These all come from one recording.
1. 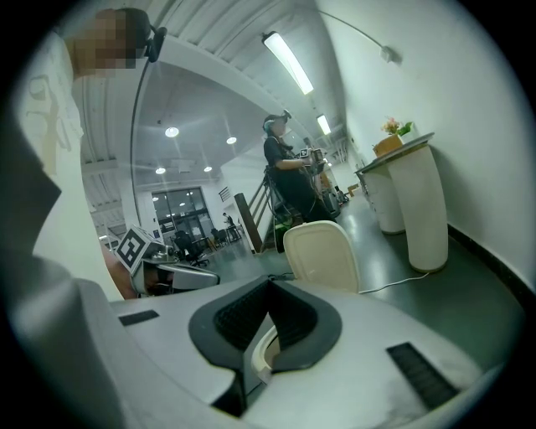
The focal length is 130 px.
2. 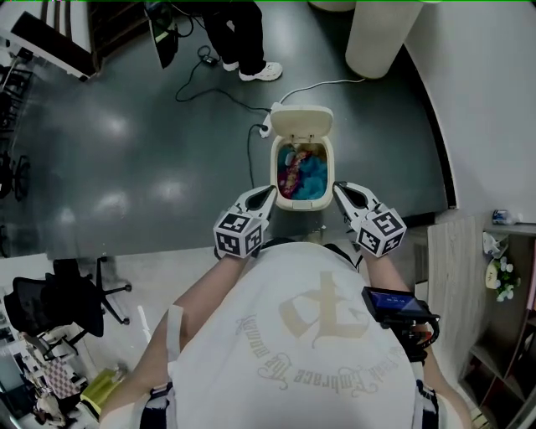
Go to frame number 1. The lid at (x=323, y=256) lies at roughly 0.3 meters from the camera.
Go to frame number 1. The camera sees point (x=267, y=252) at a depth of 2.6 meters.
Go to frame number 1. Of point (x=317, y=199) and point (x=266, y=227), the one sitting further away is point (x=266, y=227).
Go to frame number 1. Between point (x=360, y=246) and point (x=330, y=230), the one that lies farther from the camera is point (x=360, y=246).
